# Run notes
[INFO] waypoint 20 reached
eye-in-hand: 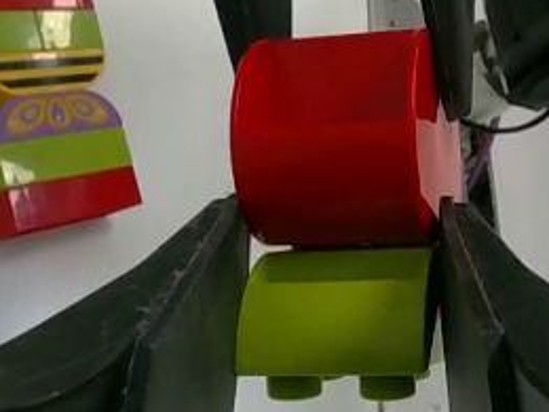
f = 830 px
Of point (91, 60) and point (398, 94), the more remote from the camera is point (91, 60).
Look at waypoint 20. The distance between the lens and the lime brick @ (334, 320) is five inches.
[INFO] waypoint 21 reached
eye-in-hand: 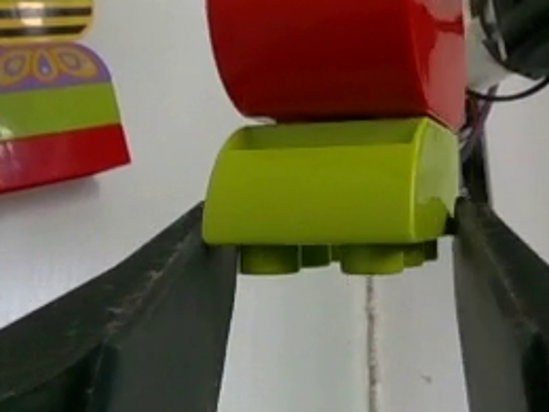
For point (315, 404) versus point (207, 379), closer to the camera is point (207, 379).
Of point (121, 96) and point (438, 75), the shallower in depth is point (438, 75).
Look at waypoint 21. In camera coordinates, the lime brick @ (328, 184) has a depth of five inches.
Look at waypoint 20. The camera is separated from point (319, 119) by five inches.
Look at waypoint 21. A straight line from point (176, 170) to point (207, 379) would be twelve inches long.
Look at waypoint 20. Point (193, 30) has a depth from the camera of twenty inches.
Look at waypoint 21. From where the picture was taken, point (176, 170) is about seventeen inches away.
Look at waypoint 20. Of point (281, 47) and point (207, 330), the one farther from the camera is point (281, 47).
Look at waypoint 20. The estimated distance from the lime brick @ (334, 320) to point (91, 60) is eleven inches.
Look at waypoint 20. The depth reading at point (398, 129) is five inches.
